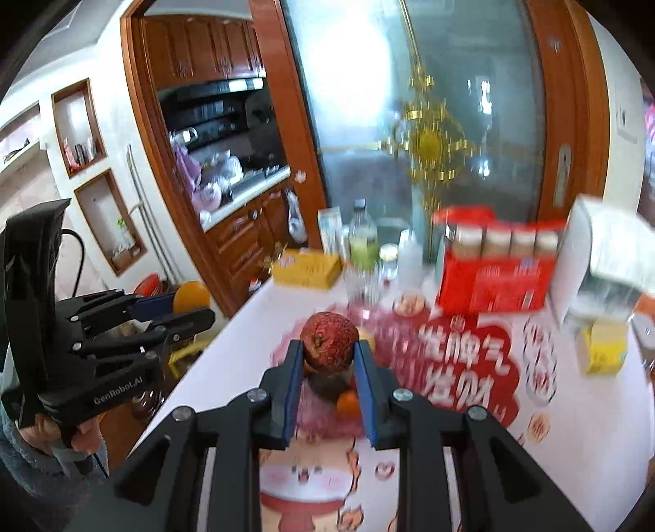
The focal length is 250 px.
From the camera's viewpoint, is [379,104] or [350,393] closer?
[350,393]

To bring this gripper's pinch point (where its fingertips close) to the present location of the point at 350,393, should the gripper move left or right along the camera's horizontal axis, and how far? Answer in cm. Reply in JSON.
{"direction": "right", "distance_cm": 3.3}

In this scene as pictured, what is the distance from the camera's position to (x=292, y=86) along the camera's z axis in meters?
0.496

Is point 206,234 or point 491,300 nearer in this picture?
point 491,300

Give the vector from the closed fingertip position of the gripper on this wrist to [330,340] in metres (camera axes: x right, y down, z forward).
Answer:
(0.000, -0.009, -0.016)

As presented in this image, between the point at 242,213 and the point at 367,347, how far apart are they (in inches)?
62.66

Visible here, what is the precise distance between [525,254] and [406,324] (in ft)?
0.991

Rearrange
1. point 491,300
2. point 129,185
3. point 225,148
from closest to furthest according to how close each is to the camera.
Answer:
point 491,300, point 129,185, point 225,148

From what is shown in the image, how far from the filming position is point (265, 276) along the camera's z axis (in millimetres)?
1722

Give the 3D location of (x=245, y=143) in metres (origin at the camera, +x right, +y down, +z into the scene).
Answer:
(-0.780, -1.290, 1.991)

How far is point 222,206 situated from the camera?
140.9 cm

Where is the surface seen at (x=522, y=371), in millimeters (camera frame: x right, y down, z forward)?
(385, 177, 361)

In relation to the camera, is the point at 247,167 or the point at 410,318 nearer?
the point at 410,318

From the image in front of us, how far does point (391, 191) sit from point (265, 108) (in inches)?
77.68

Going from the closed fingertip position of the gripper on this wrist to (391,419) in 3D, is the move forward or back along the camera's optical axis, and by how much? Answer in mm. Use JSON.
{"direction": "back", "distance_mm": 58}

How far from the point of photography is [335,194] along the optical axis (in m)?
0.703

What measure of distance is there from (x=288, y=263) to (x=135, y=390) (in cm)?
62.9

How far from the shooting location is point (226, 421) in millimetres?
64

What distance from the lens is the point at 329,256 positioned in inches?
27.57

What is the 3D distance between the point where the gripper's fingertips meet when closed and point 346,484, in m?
0.324

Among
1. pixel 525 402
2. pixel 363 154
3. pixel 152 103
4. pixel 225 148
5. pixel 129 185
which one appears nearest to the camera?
pixel 525 402

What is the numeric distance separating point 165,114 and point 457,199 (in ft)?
5.972

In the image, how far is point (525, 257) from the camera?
390 millimetres

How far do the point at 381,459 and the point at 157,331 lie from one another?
1.208 feet

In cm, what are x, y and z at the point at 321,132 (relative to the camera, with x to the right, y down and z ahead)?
(-1.9, -40.4, 59.3)

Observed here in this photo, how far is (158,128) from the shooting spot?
0.784m

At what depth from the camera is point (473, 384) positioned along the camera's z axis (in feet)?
1.242
